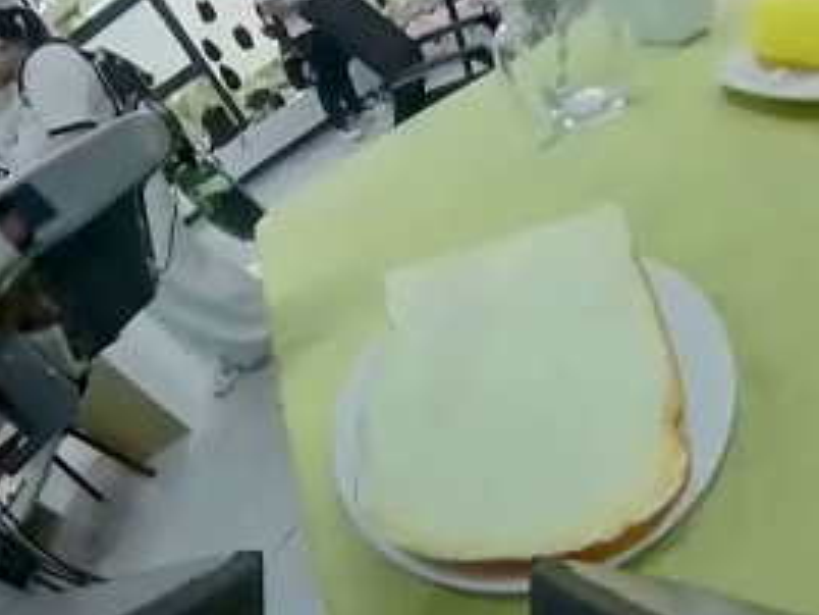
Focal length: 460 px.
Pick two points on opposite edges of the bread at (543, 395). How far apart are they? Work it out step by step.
True size ≈ 12.5 cm
Edge pixels: (357, 448), (675, 358)
Size in the image = √((675 - 357)² + (448 - 358)²) = 330 px
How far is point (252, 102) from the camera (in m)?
3.908
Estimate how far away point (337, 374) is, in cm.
24.0
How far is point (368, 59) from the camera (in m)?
1.343
